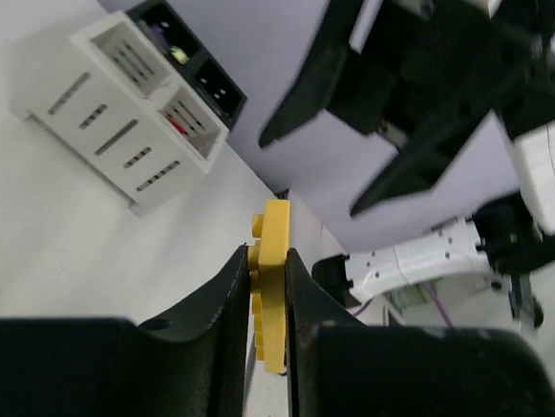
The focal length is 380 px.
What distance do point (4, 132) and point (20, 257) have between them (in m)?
0.14

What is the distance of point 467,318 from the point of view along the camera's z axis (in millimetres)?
1257

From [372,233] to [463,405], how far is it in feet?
3.01

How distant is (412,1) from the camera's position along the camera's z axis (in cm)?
21.6

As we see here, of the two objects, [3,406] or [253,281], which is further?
[253,281]

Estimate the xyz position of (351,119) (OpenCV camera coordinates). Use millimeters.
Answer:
(52, -64, 265)

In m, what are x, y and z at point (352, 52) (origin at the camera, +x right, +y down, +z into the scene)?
(0.049, -0.102, 0.243)

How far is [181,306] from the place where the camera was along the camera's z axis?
0.09 meters

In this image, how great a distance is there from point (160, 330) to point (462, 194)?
85.3cm

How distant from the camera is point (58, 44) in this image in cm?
50.3

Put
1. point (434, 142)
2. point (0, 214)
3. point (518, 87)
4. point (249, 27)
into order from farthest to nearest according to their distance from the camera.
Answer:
point (249, 27) > point (0, 214) > point (518, 87) > point (434, 142)

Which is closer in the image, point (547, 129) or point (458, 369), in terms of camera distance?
point (458, 369)

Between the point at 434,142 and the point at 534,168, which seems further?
the point at 534,168

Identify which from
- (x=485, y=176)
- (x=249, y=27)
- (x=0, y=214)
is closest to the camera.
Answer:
(x=0, y=214)

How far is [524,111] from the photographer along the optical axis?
290 millimetres

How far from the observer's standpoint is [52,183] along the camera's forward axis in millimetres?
416

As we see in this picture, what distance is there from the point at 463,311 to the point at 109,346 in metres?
1.40

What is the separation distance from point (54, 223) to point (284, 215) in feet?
1.15

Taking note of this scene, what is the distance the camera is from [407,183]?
0.23m

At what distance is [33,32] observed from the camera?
480mm

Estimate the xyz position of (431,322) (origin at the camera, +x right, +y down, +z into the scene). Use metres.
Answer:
(0.525, 0.390, 1.260)

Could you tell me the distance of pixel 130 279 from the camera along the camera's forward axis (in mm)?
446

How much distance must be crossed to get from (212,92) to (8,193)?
0.32 m
